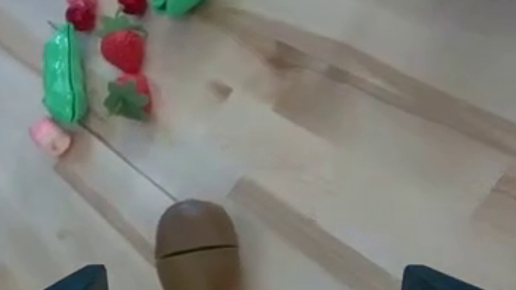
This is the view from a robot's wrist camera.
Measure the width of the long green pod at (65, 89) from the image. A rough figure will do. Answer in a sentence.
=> The breadth of the long green pod at (65, 89) is about 3 cm.
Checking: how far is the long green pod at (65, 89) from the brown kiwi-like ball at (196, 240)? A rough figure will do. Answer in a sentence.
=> Taking depth into account, the long green pod at (65, 89) and the brown kiwi-like ball at (196, 240) are 19 cm apart.
